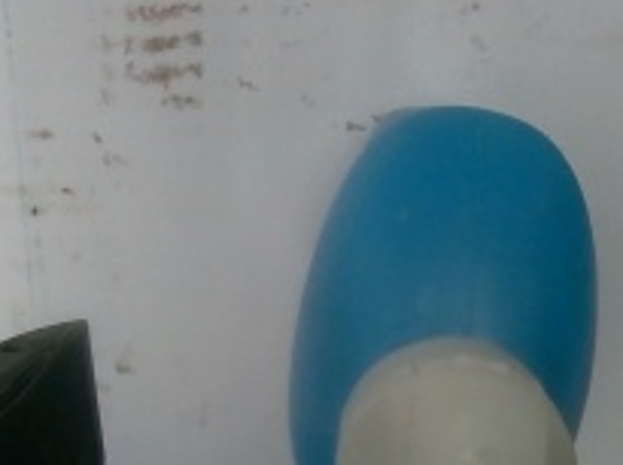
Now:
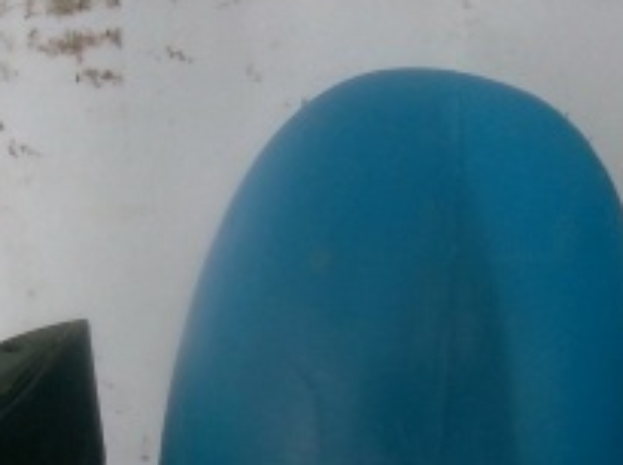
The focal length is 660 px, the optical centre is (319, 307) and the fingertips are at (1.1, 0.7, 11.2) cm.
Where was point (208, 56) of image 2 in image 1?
[271, 86]
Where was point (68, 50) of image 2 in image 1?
[157, 79]
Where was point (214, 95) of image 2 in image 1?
[275, 118]
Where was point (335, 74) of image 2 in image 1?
[376, 103]
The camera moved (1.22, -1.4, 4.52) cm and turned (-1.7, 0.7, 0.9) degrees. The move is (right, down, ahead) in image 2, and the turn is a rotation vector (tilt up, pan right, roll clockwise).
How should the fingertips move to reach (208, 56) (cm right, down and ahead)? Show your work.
Same point in image 1: (271, 86)
Lens distortion: small
Corrected for the turn = (271, 86) rotated by (1.7, -0.7, -0.9) degrees = (259, 65)
Parallax in x = 259 - 208 = 51 px
Pixels from centre = 259 - 319 = -60 px
Depth = (focal length * move right - pixels from centre * move ahead) / parallax = (660 * 1.22 - (-60) * 4.52) / 51 = (805.2 - (-271.2)) / 51 = 1076.4 / 51 = 21.1 cm
Right of the camera = (x - centre x) * depth / focal length = (208 - 319) * 21.1 / 660 = -3.5 cm
Down from the camera = (y - centre y) * depth / focal length = (56 - 307) * 21.1 / 660 = -8.0 cm
Offset = (right, down, depth) - fingertips = (-3.5, -8.0, 21.1) - (1.1, 0.7, 11.2) = (-4.6, -8.7, 9.9) cm
Between the fingers? no
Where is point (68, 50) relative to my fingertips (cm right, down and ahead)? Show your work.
Same point in image 1: (157, 79)
Lens distortion: small
Corrected for the turn = (157, 79) rotated by (1.7, -0.7, -0.9) degrees = (143, 59)
Parallax in x = 143 - 68 = 75 px
Pixels from centre = 143 - 319 = -176 px
Depth = (focal length * move right - pixels from centre * move ahead) / parallax = (660 * 1.22 - (-176) * 4.52) / 75 = (805.2 - (-795.52)) / 75 = 1600.72 / 75 = 21.3 cm
Right of the camera = (x - centre x) * depth / focal length = (68 - 319) * 21.3 / 660 = -8.1 cm
Down from the camera = (y - centre y) * depth / focal length = (50 - 307) * 21.3 / 660 = -8.3 cm
Offset = (right, down, depth) - fingertips = (-8.1, -8.3, 21.3) - (1.1, 0.7, 11.2) = (-9.2, -9.0, 10.1) cm
Between the fingers? no
